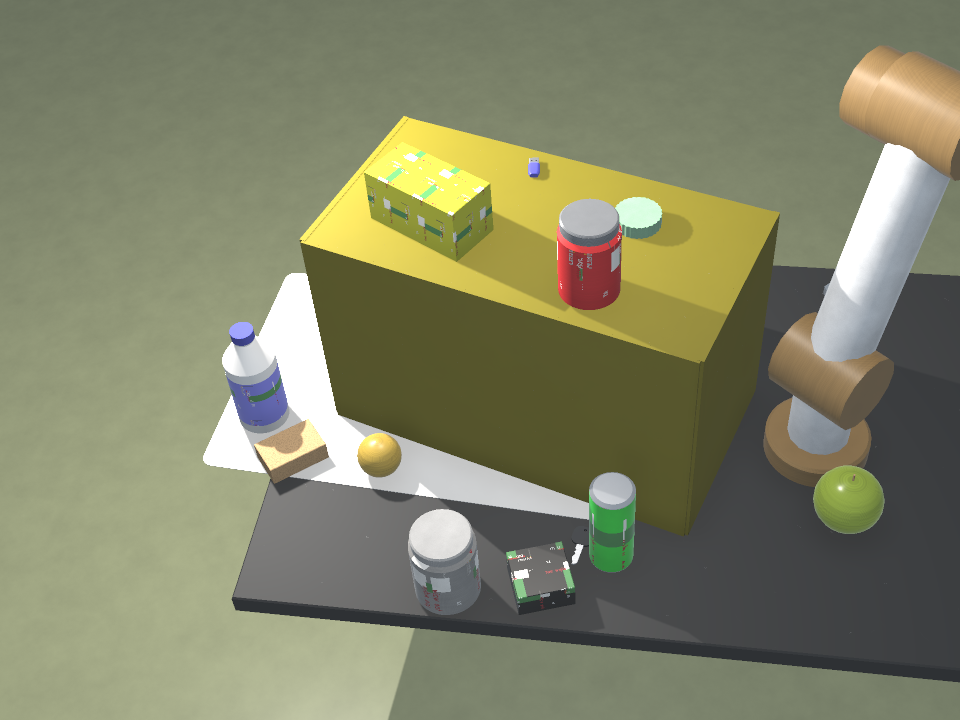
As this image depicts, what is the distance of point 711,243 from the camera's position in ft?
4.915

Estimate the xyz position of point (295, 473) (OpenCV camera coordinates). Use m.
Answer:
(-0.239, 0.147, 1.703)

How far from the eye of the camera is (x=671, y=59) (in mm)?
3450

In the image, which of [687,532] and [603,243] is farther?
[687,532]

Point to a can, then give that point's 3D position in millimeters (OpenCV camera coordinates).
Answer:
[611,521], at (149, 183, 1493)

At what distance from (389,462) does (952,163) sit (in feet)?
2.462

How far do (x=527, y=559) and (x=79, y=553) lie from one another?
124.0 centimetres

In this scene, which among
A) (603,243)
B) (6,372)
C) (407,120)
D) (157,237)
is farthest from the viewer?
(157,237)

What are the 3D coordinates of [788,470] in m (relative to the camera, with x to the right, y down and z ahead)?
(0.384, 0.138, 1.636)

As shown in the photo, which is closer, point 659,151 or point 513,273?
point 513,273

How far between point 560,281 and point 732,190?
5.752 ft

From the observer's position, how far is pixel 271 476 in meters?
1.687

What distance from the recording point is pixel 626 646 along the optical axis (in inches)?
60.13

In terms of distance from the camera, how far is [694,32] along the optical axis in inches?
138.89

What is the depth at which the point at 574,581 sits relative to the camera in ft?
5.143

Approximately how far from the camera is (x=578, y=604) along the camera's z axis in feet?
5.071

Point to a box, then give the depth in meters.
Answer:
[429, 201], 1.468 meters

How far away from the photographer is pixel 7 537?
251.5cm

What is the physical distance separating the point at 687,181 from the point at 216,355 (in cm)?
117.0
